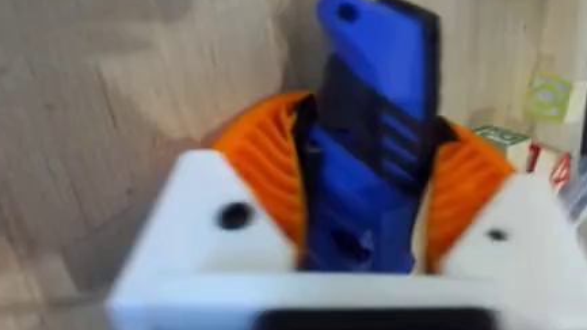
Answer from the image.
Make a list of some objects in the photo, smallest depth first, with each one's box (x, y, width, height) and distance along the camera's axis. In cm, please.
- small green box: [473, 125, 58, 47], 28.6 cm
- green object: [473, 125, 57, 26], 29.4 cm
- green object: [525, 75, 48, 47], 34.0 cm

